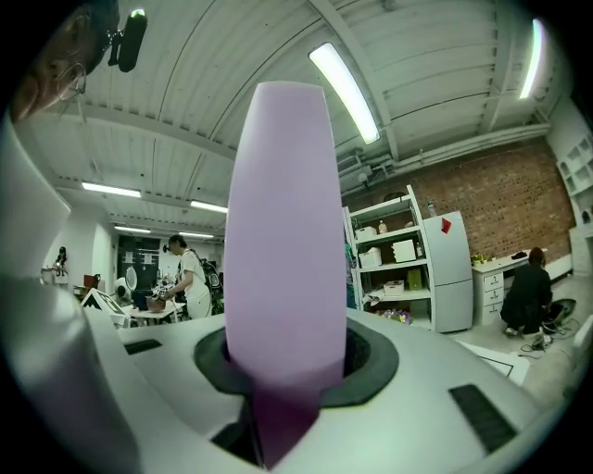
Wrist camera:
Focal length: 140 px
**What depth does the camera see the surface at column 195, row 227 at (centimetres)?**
476.4 centimetres.

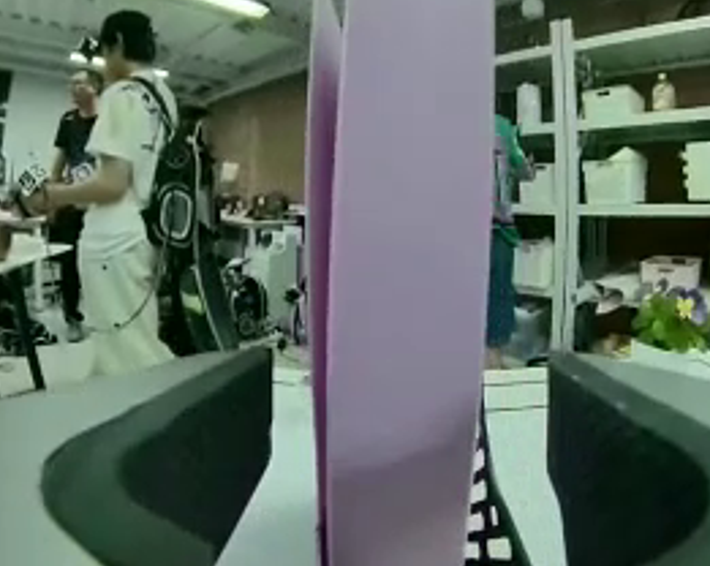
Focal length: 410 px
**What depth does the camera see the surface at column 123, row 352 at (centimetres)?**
139.9 centimetres.

